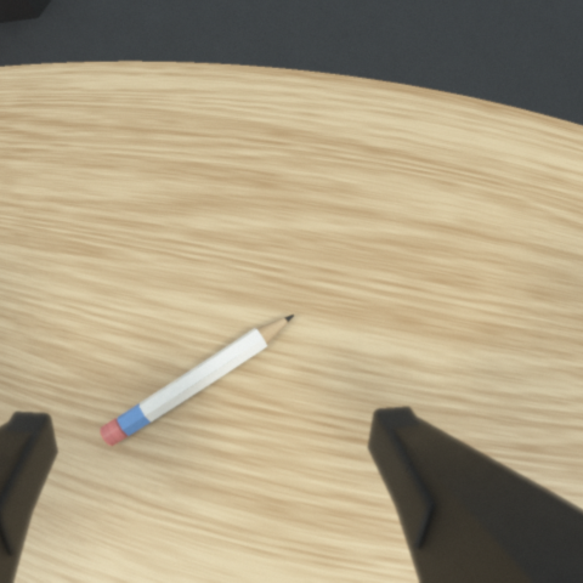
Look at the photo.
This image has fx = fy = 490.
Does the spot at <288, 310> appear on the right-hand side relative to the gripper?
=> Yes
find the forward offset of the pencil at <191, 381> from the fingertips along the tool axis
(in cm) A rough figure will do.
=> Approx. 10 cm
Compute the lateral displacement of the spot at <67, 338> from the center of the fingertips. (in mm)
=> Left 68 mm
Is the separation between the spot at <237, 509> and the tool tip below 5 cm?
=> No
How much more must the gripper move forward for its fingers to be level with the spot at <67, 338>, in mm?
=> Approx. 128 mm
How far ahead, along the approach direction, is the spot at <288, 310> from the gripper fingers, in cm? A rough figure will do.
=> Approx. 12 cm
